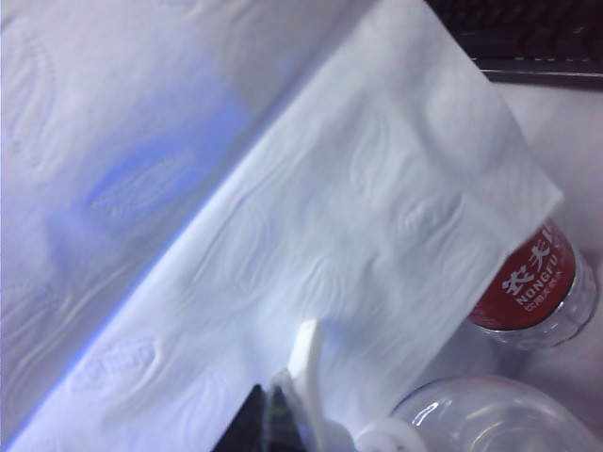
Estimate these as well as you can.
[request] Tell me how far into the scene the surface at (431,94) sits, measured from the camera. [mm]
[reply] 128
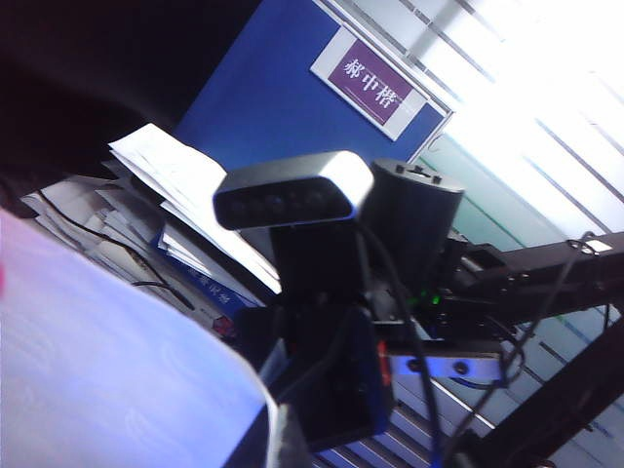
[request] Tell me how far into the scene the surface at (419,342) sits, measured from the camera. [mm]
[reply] 195
